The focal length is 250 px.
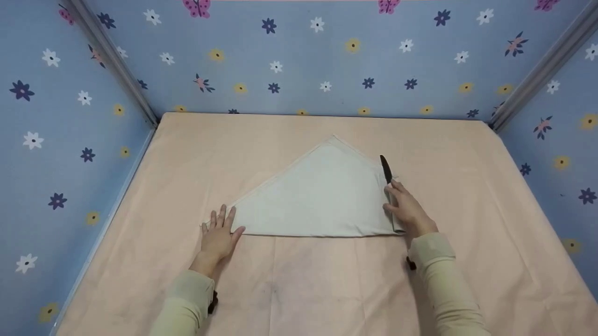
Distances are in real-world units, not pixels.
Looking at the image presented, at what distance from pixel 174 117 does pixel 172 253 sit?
48.3 cm

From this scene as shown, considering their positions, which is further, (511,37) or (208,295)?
(511,37)

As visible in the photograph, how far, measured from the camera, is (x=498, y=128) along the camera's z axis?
0.862 metres

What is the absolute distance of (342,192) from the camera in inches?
26.36

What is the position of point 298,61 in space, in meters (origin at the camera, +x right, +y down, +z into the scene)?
(-0.021, -0.319, 0.713)

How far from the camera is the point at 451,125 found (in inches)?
33.16

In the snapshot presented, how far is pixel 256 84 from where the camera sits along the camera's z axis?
30.36 inches

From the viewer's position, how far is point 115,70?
2.262 feet

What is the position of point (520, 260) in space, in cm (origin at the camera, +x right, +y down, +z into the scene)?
(51.0, 21.3, 58.5)

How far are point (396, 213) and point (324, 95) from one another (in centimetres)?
43.2

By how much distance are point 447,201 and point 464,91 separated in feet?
1.224

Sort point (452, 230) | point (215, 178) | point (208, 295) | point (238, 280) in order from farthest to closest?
point (215, 178), point (452, 230), point (238, 280), point (208, 295)

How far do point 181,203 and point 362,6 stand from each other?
0.684 m

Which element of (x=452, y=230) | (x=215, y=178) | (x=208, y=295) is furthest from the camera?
(x=215, y=178)

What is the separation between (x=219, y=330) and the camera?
0.500 metres

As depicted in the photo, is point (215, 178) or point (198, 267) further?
point (215, 178)

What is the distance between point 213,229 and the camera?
597 millimetres

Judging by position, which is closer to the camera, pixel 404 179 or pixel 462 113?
pixel 404 179

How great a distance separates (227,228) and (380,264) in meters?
0.375

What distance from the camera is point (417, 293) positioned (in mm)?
540

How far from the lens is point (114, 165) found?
2.381 feet

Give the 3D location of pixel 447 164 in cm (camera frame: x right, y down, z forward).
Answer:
(43.3, -2.1, 75.1)

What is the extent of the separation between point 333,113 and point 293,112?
139 mm
